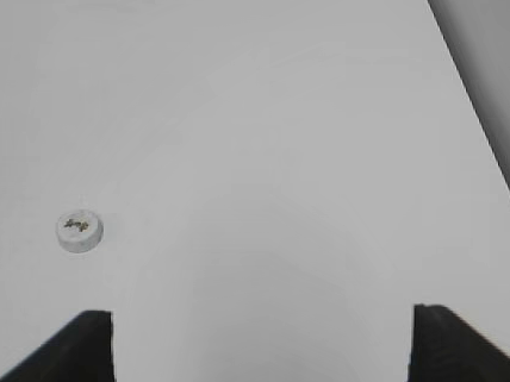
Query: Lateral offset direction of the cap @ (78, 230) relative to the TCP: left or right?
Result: left
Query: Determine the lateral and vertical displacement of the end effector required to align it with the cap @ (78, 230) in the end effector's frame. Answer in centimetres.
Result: left 12.2 and down 9.1
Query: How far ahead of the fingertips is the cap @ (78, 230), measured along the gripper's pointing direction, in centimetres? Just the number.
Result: 26.3
